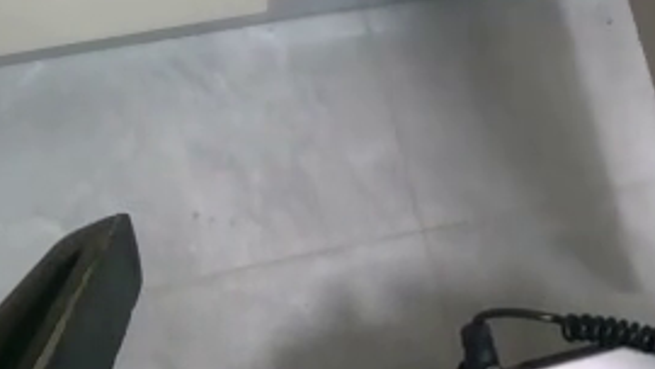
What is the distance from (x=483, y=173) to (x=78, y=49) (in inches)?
17.78

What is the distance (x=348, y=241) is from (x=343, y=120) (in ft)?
0.444

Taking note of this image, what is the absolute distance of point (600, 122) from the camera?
0.924 metres

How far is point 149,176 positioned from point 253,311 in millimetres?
179

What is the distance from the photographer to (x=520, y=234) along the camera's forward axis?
87.6 cm

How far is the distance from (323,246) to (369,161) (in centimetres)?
10.8

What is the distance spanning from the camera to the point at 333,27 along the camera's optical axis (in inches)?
35.37

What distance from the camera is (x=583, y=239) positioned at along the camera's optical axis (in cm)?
88.3

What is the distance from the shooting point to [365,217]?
0.862 meters

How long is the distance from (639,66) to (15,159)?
70.7cm

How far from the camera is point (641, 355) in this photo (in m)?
0.581

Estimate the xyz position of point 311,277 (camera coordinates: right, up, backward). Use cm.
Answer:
(-1.5, -10.0, -83.7)

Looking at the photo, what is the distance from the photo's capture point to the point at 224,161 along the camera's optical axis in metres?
0.860

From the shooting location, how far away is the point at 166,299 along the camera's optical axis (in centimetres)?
81.6

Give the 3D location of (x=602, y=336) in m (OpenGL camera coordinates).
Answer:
(0.212, -0.117, -0.589)

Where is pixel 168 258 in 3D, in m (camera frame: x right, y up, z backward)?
(-0.163, -0.079, -0.828)

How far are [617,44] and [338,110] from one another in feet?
1.145

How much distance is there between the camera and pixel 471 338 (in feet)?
2.041
